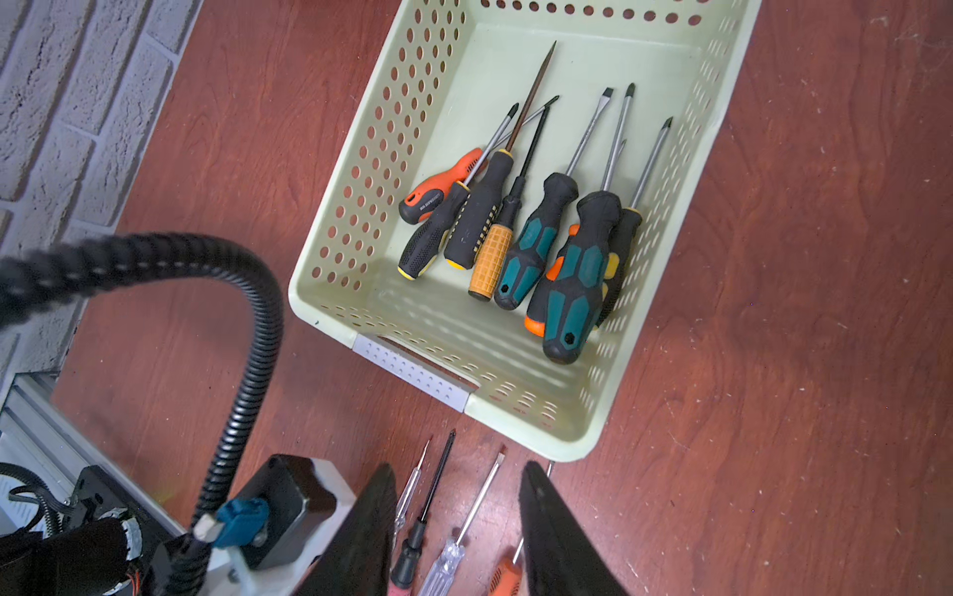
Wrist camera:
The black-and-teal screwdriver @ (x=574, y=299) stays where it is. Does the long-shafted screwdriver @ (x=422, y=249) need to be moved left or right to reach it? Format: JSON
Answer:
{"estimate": "right"}
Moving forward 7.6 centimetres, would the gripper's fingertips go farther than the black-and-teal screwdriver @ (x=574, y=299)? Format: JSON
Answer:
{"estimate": false}
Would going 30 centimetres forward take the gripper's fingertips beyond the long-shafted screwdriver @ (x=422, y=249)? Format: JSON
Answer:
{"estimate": true}
